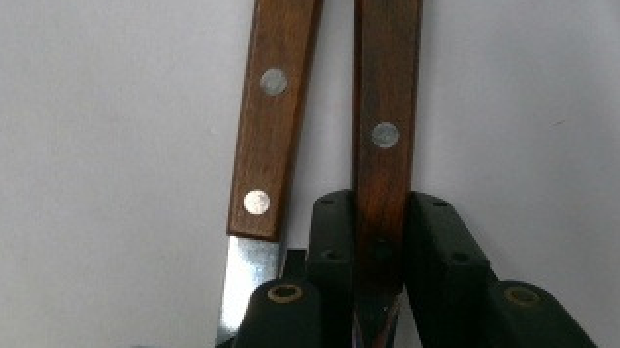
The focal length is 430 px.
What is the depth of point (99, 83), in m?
0.105
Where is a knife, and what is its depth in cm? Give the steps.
Pixel: (276, 115)
Edges: (238, 147), (294, 154)
Size in the image = √((294 − 238)² + (154 − 147)²) = 56 px
Real size ≈ 1.3 cm
Depth = focal length × real size ÷ size in the image = 430 × 1.3 ÷ 56 = 10.0 cm
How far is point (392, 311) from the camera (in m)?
0.089
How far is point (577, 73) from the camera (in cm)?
10.4
